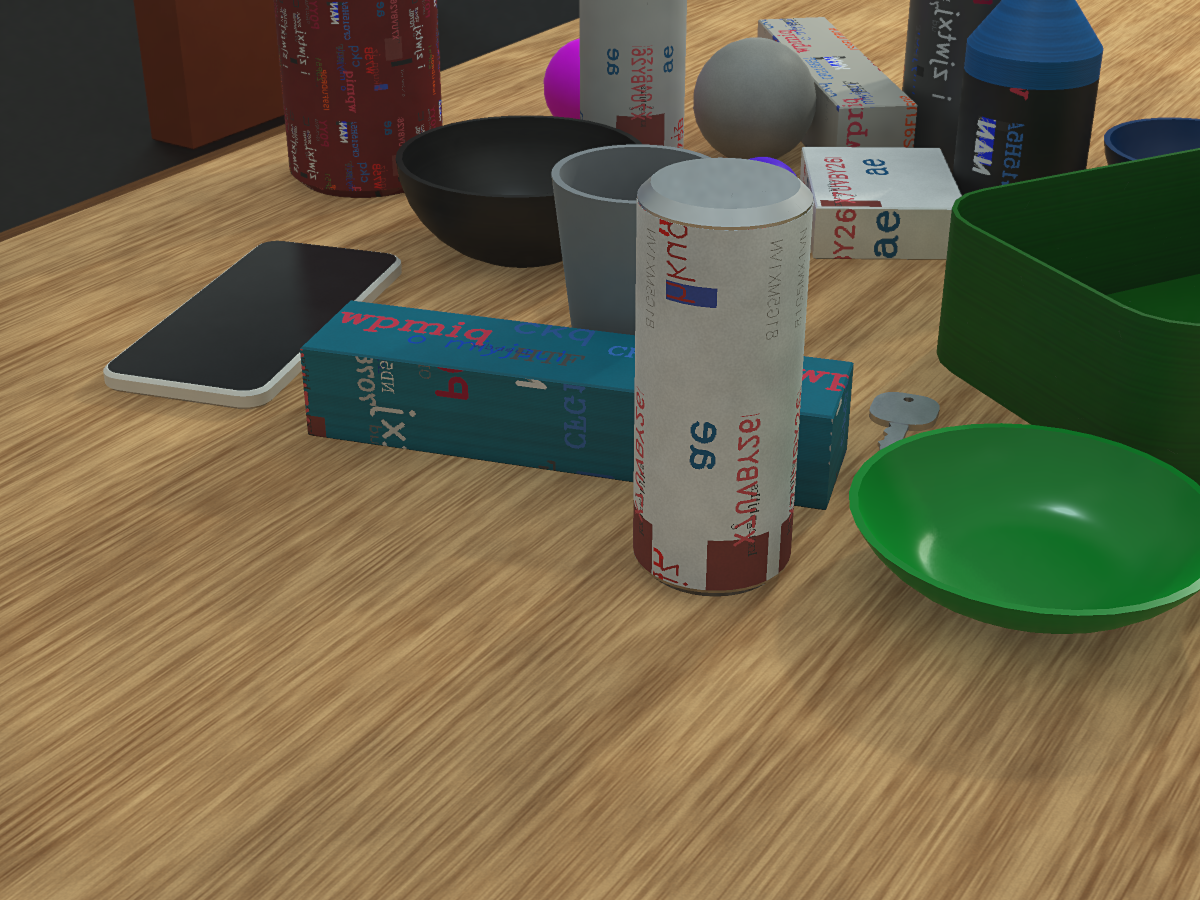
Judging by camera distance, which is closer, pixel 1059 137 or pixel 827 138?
pixel 1059 137

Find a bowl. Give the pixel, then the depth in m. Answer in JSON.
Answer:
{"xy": [1032, 526], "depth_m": 0.579}

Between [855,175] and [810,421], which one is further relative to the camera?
[855,175]

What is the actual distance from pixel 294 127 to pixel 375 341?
277 mm

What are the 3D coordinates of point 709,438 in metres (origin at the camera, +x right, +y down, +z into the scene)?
(0.034, -0.004, 0.516)

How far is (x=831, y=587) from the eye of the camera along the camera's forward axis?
1.814 ft

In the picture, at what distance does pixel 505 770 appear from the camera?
0.471 m

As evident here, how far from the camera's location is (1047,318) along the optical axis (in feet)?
2.069

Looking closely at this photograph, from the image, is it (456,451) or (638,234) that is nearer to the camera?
(638,234)

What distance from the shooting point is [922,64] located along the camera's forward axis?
34.77 inches

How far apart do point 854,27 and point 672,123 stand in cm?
38.6

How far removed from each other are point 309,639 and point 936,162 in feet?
1.502

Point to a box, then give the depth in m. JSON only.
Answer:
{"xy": [879, 202], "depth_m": 0.793}

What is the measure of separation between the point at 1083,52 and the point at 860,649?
382 mm

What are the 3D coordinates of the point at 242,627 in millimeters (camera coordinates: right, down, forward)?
(-114, 56, 533)

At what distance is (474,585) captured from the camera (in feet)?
1.818

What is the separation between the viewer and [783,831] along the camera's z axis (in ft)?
1.474

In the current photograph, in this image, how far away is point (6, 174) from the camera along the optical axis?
2873 mm

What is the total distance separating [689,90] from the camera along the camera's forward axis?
104.2 cm
